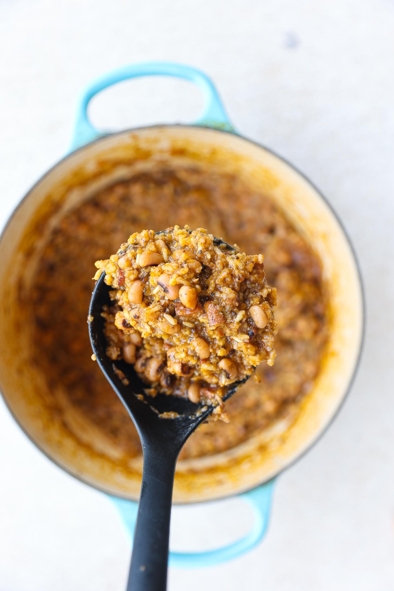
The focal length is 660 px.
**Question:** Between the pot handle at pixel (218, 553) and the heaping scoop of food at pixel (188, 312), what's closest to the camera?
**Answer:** The heaping scoop of food.

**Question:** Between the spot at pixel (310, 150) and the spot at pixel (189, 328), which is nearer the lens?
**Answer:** The spot at pixel (189, 328).

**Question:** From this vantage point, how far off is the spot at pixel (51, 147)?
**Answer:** 50.2 cm.

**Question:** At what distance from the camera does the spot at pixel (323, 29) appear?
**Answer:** 50.6 cm.

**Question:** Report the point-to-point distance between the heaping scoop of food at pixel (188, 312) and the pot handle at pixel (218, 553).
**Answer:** 19.8 cm.

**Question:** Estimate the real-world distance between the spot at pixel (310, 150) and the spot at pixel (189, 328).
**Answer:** 21.5 cm.

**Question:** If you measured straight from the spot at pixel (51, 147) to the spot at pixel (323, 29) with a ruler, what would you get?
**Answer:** 22.8 cm.

